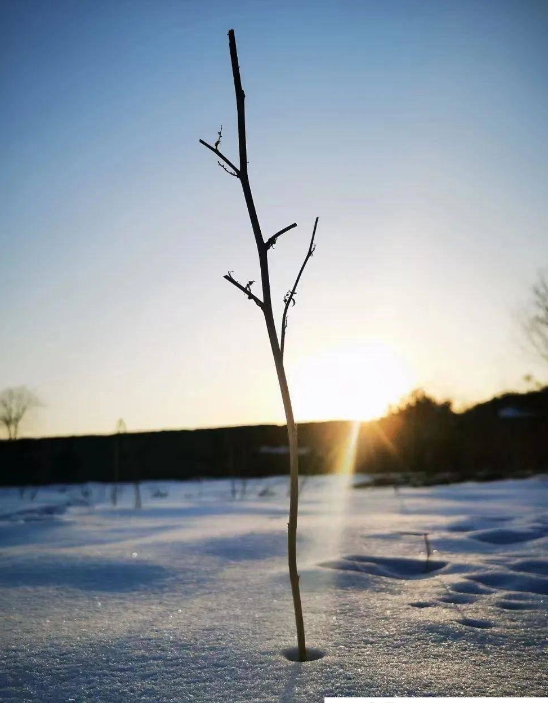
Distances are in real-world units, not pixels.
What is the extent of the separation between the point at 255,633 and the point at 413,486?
10235 mm

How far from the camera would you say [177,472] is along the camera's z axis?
1439 centimetres

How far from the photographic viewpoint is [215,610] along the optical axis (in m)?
2.64

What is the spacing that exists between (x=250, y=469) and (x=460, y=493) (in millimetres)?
6057

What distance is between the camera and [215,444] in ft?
47.6

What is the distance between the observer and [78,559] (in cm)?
386

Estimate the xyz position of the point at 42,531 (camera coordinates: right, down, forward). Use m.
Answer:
(-2.42, 1.88, 5.70)

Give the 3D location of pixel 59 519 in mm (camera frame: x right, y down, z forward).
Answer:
(-2631, 2066, 6690)

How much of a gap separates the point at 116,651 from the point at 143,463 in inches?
505

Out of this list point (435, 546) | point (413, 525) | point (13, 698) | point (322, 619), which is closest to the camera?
point (13, 698)

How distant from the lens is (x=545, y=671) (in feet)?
6.08

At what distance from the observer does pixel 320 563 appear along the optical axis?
369 cm

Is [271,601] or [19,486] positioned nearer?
[271,601]

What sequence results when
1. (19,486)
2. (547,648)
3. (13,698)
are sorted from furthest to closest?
1. (19,486)
2. (547,648)
3. (13,698)

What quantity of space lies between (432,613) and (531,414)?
45.4ft

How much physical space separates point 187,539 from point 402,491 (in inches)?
271

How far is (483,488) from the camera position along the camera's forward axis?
10.3 metres

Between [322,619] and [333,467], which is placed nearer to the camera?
[322,619]

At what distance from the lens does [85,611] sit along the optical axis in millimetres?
2667

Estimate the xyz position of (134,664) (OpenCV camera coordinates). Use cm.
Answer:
(-49, 110, 192)

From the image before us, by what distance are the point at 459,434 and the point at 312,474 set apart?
408 centimetres

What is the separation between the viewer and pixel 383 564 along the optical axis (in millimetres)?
3690

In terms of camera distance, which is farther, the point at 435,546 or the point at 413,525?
the point at 413,525
